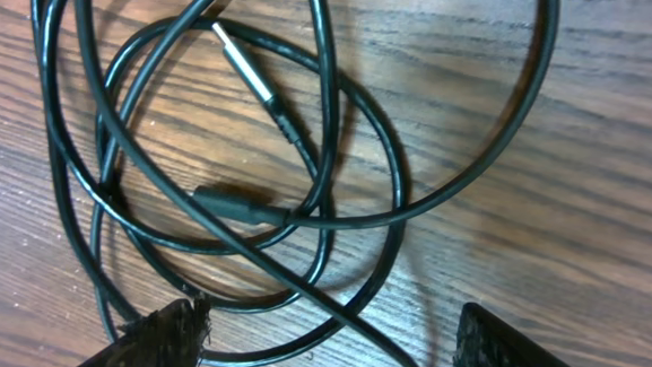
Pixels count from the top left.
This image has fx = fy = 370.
camera range to the point at (319, 350): 14.4 centimeters
the point at (283, 96) observed depth: 12.2 centimeters
the point at (349, 242) depth from viewpoint: 12.8 centimeters
farther from camera (the point at (254, 300) vs the point at (605, 19)): the point at (254, 300)
the point at (197, 87) distance from viewpoint: 13.2 centimeters
